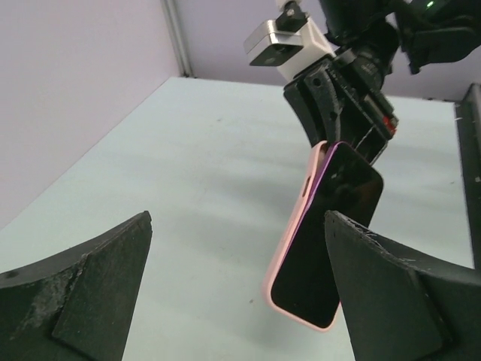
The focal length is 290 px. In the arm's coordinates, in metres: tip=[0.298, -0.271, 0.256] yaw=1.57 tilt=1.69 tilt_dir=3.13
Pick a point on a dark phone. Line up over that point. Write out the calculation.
Dark phone: pixel (349, 186)
Where the gripper would land: (273, 359)
Gap right in the image ≈ 0.083 m
Gap up in the image ≈ 0.081 m
Image right, in the arm's axes = (cos(yaw), sin(yaw)) = (cos(1.57), sin(1.57)) = (0.001, 1.000)
Image up, in the arm's axes = (-sin(yaw), cos(yaw)) = (-1.000, 0.001)
Move = gap right * image right + gap up * image up = 0.083 * (0.001, 1.000) + 0.081 * (-1.000, 0.001) = (-0.081, 0.083) m
Goal = tip + move = (0.298, -0.271) + (-0.081, 0.083) = (0.217, -0.188) m
Length of the move = sqrt((-0.081)^2 + 0.083^2) = 0.116 m
Lined up before the move (within 0.02 m)? 0.116 >= 0.02, so no
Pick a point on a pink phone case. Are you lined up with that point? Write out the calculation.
Pink phone case: pixel (318, 158)
Where the gripper would land: (273, 359)
Gap right in the image ≈ 0.060 m
Gap up in the image ≈ 0.105 m
Image right, in the arm's axes = (cos(yaw), sin(yaw)) = (cos(1.57), sin(1.57)) = (0.001, 1.000)
Image up, in the arm's axes = (-sin(yaw), cos(yaw)) = (-1.000, 0.001)
Move = gap right * image right + gap up * image up = 0.060 * (0.001, 1.000) + 0.105 * (-1.000, 0.001) = (-0.105, 0.060) m
Goal = tip + move = (0.298, -0.271) + (-0.105, 0.060) = (0.193, -0.211) m
Length of the move = sqrt((-0.105)^2 + 0.060^2) = 0.121 m
Lined up (within 0.02 m)? 0.121 >= 0.02, so no
